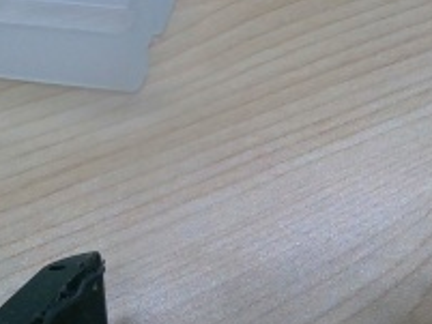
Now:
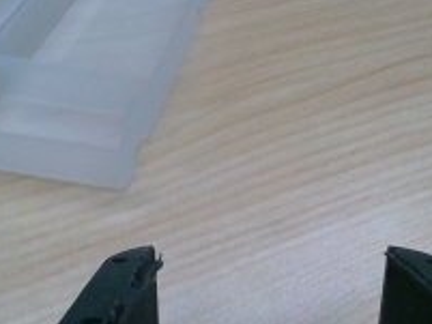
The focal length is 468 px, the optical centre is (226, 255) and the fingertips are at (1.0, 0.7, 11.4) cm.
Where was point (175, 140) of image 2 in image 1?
[193, 35]
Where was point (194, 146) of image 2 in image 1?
[216, 41]
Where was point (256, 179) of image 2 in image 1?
[293, 74]
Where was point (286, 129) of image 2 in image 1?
[325, 18]
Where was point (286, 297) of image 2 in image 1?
[339, 205]
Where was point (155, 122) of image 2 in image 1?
[168, 16]
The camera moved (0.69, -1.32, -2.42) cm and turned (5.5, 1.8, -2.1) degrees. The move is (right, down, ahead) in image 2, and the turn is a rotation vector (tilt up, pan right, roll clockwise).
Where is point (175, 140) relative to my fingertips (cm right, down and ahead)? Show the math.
Match in image 1: (193, 35)
Lens distortion: small
With the camera's turn undone = (193, 35) rotated by (-5.5, -1.8, 2.1) degrees = (187, 86)
Shift in y = 86 − 140 = -54 px
Pixels from centre = 86 − 255 = -169 px
Depth = (focal length × move down − pixels from centre × move ahead) ÷ shift = (468 × (-1.32) − (-169) × (-2.42)) ÷ (-54) = (-617.76 − 408.98) ÷ (-54) = -1026.74 ÷ (-54) = 19.0 cm
Right of the camera = (x − centre x) × depth ÷ focal length = (175 − 226) × 19.0 ÷ 468 = -2.1 cm
Down from the camera = (y − centre y) × depth ÷ focal length = (140 − 255) × 19.0 ÷ 468 = -4.7 cm
From the fingertips = (right, down, depth) − fingertips = (-2.1, -4.7, 19.0) − (1.0, 0.7, 11.4) = (-3.1, -5.4, 7.6) cm
Between the fingers? no
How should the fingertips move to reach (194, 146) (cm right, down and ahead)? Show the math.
Match in image 1: (216, 41)
Lens distortion: small
With the camera's turn undone = (216, 41) rotated by (-5.5, -1.8, 2.1) degrees = (209, 93)
Shift in y = 93 − 146 = -53 px
Pixels from centre = 93 − 255 = -162 px
Depth = (focal length × move down − pixels from centre × move ahead) ÷ shift = (468 × (-1.32) − (-162) × (-2.42)) ÷ (-53) = (-617.76 − 392.04) ÷ (-53) = -1009.8 ÷ (-53) = 19.1 cm
Right of the camera = (x − centre x) × depth ÷ focal length = (194 − 226) × 19.1 ÷ 468 = -1.3 cm
Down from the camera = (y − centre y) × depth ÷ focal length = (146 − 255) × 19.1 ÷ 468 = -4.4 cm
From the fingertips = (right, down, depth) − fingertips = (-1.3, -4.4, 19.1) − (1.0, 0.7, 11.4) = (-2.3, -5.1, 7.7) cm
Between the fingers? no
